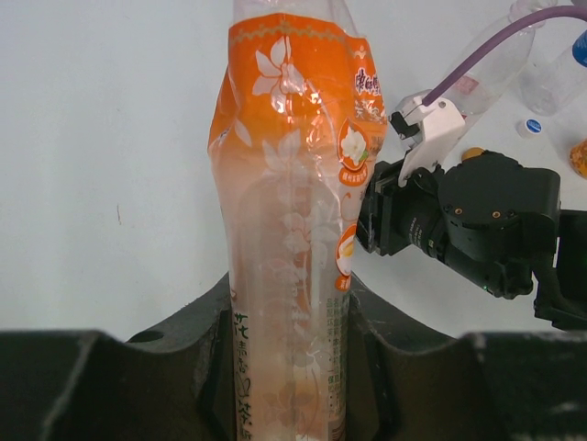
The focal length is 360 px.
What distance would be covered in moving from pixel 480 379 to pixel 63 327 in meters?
0.417

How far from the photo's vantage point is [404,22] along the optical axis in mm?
599

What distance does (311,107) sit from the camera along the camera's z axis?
0.082 m

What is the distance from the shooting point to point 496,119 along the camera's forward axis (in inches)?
21.59

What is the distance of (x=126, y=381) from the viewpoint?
44 millimetres

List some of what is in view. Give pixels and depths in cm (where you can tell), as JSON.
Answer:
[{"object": "orange flowered label", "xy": [289, 183], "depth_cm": 8.3}, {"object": "small white cap", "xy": [530, 127], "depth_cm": 53.5}, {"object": "orange cap", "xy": [473, 153]}]

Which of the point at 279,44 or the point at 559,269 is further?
the point at 559,269

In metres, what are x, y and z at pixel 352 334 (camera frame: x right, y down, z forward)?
(0.014, 0.027, 0.088)

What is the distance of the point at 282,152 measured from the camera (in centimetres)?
8.2

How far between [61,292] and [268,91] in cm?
38.4

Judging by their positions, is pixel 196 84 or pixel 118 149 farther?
pixel 196 84

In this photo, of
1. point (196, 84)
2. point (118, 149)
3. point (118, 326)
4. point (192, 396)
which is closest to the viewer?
point (192, 396)

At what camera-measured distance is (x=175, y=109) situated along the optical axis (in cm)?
46.6

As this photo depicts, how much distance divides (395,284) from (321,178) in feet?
1.206

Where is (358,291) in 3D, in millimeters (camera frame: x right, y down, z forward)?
(18, 20, 106)

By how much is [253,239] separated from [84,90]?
19.11 inches

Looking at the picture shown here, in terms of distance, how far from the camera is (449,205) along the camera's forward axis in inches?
9.31

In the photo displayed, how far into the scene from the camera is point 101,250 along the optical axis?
15.24 inches
